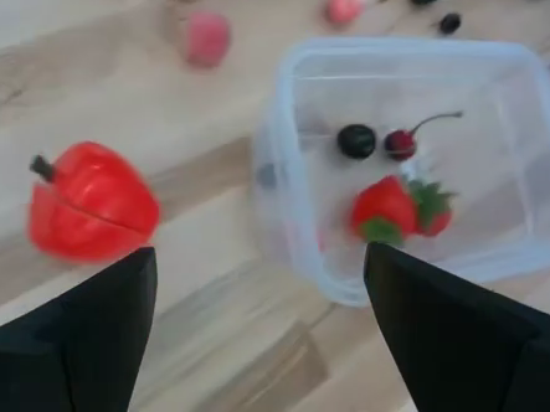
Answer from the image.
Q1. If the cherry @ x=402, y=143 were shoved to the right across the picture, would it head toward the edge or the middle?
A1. the edge

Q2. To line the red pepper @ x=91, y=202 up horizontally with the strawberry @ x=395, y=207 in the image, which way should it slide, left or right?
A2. right

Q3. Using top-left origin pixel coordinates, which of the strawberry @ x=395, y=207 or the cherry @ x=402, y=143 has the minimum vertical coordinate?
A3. the cherry

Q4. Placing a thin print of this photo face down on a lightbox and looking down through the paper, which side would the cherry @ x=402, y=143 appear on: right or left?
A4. left

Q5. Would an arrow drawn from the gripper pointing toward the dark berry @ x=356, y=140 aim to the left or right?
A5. right

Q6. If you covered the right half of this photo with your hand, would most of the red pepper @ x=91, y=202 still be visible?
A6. yes

